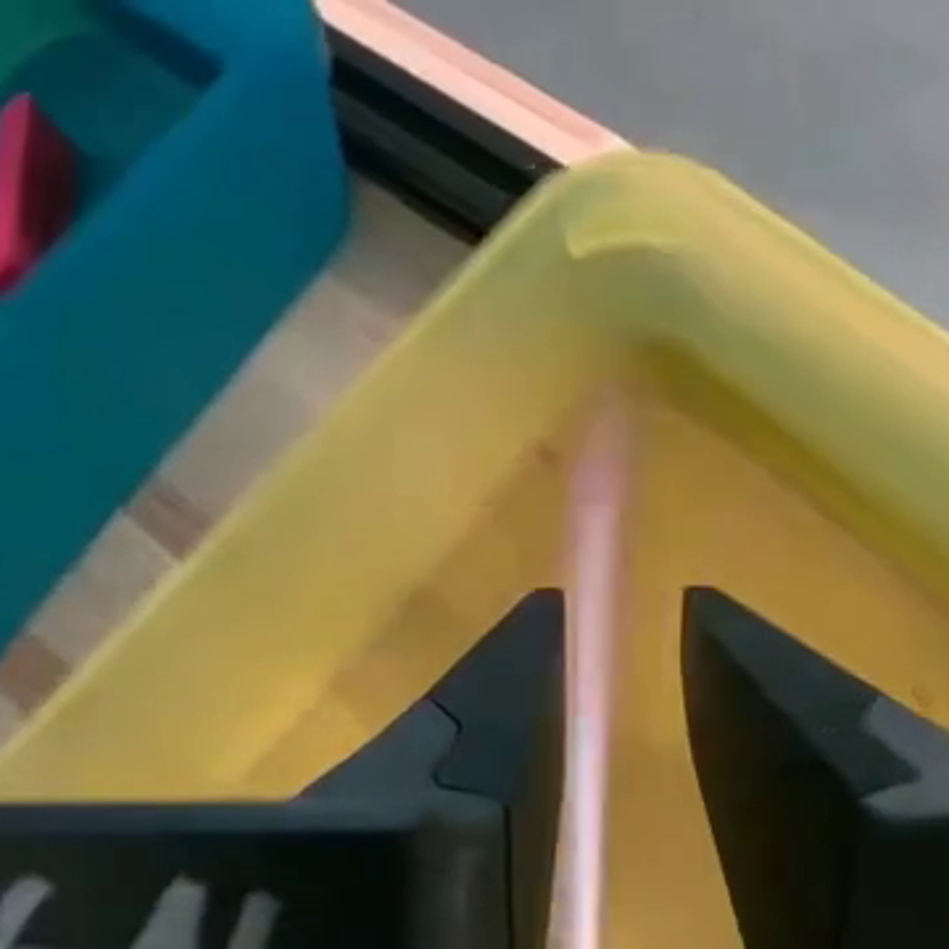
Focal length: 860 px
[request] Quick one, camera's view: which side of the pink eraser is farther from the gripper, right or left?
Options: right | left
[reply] left
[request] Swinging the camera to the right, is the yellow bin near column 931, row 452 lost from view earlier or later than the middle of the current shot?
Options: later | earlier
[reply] later
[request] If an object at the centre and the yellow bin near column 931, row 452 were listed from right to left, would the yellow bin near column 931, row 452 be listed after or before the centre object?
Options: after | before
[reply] before
